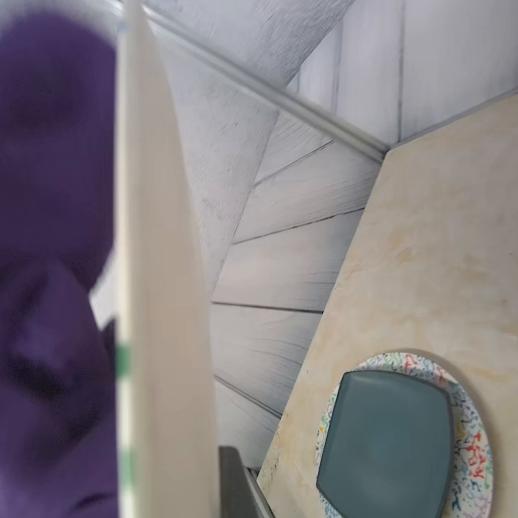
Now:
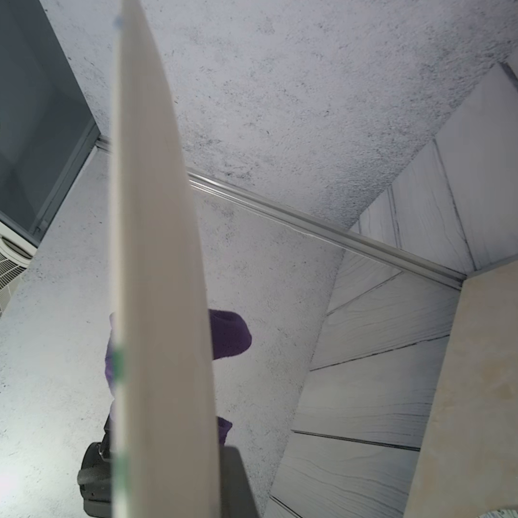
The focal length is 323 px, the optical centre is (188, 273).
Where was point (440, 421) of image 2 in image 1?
[344, 286]
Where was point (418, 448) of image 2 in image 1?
[322, 311]
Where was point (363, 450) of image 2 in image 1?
[274, 314]
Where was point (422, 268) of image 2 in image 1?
[351, 137]
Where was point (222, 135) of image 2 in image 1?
out of view
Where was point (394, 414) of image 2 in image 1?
[304, 282]
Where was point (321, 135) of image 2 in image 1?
out of view
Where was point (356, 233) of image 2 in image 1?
[293, 91]
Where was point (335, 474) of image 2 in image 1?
[247, 337]
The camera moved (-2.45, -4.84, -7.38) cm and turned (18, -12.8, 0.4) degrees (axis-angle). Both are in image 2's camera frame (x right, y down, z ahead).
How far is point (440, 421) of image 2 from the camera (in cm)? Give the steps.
In image 1: (344, 286)
Lens distortion: small, but non-square pixels can throw off triangulation
Depth ≈ 57.8 cm
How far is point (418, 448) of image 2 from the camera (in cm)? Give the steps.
In image 1: (322, 311)
Lens distortion: small, but non-square pixels can throw off triangulation
Depth ≈ 65.5 cm
